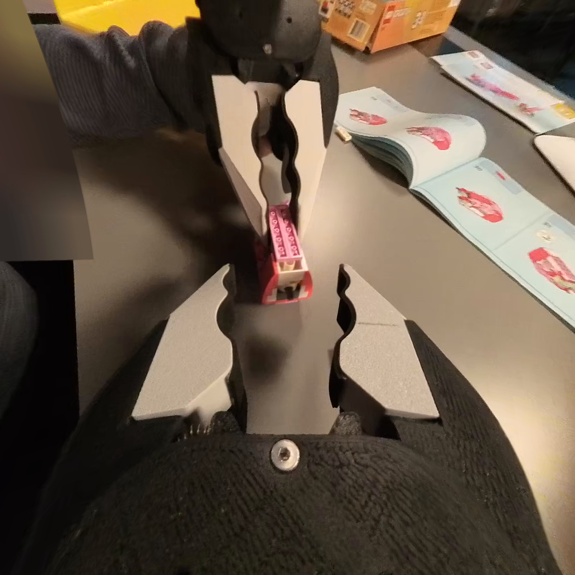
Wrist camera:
**Question:** Pixel column 424, row 36: more than 9in from the lens or not? Reply YES or NO.
**Answer:** YES.

**Question:** Which one is closer up, pixel column 512, row 493 or pixel column 450, row 328?
**Answer:** Pixel column 512, row 493.

**Question:** Can you tell if pixel column 92, row 393 is more than 10in away from the camera? Reply YES or NO.
**Answer:** NO.

**Question:** quick q: pixel column 95, row 364 under 10in from the cam? Reply YES or NO.
**Answer:** YES.

**Question:** So is pixel column 284, row 227 further from the camera than 12in, would you say? Reply YES or NO.
**Answer:** NO.

**Question:** How far does pixel column 197, row 67 sit from pixel column 95, row 364?
**Answer:** 7.5in.

**Question:** Give the 3D distance separating pixel column 512, row 493 and pixel column 450, row 328.
**Answer:** 6.5in.

